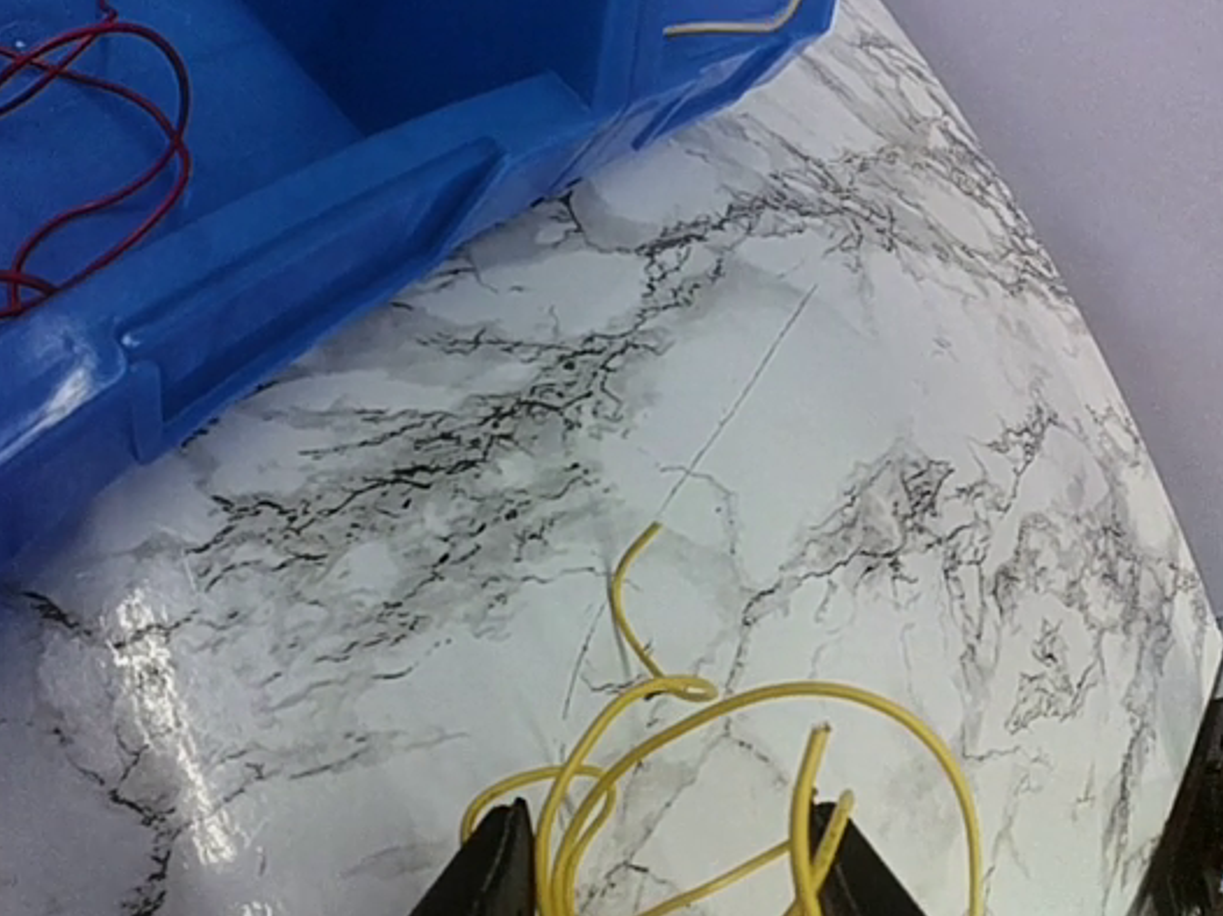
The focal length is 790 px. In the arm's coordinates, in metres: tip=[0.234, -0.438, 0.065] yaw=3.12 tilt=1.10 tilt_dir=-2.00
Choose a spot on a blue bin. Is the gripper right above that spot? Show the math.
Blue bin: pixel (419, 45)
Going straight down, the gripper lands at: (489, 839)
Offset right in the image ≈ -0.051 m
Offset up in the image ≈ 0.152 m
Image right, in the arm's axes = (cos(yaw), sin(yaw)) = (cos(3.12), sin(3.12)) = (-1.000, 0.022)
Image up, in the arm's axes = (-sin(yaw), cos(yaw)) = (-0.022, -1.000)
Move = offset right × image right + offset up × image up = -0.051 × (-1.000, 0.022) + 0.152 × (-0.022, -1.000) = (0.048, -0.153) m
Target = tip + move = (0.234, -0.438) + (0.048, -0.153) = (0.282, -0.591) m
Distance to move = √(0.048² + (-0.153)²) = 0.160 m
Lined up (within 0.02 m)? 0.160 ≥ 0.02, so no
